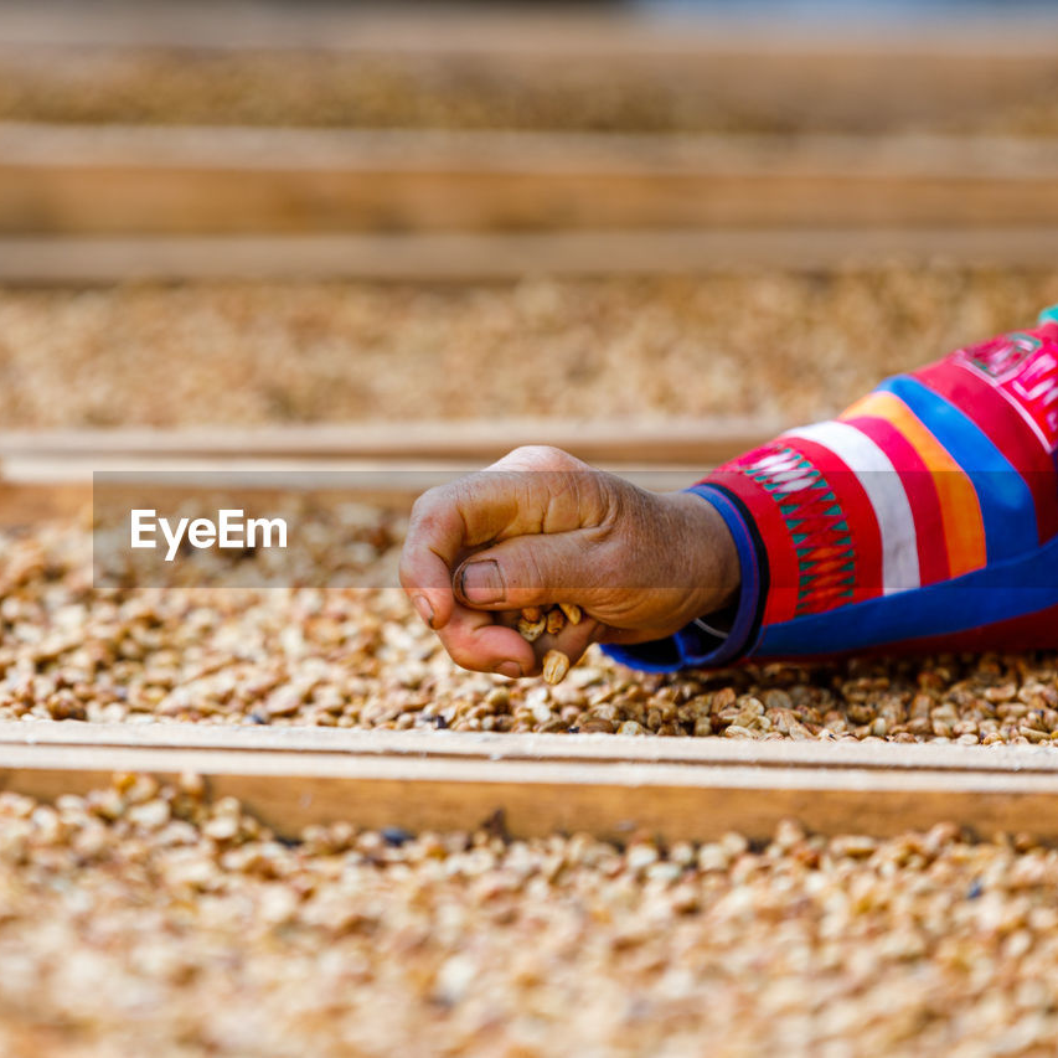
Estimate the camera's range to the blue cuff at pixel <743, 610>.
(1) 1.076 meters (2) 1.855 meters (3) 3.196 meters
1
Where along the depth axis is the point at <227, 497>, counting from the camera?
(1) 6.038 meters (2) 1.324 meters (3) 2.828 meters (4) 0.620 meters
2
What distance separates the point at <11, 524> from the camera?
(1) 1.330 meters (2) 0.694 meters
1
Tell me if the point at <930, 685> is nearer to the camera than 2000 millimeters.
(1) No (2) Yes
2
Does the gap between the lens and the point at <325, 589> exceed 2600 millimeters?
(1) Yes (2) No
2
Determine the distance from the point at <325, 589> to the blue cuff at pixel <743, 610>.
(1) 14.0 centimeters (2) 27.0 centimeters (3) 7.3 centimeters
2
